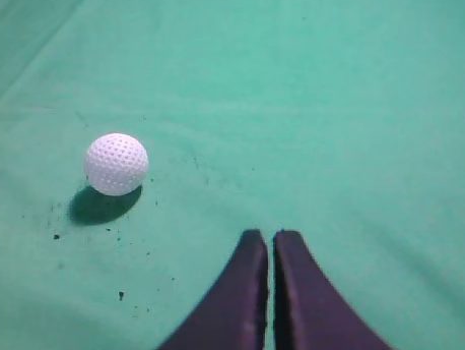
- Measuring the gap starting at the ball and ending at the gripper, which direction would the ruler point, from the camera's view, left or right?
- right
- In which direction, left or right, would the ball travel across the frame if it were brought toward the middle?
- right
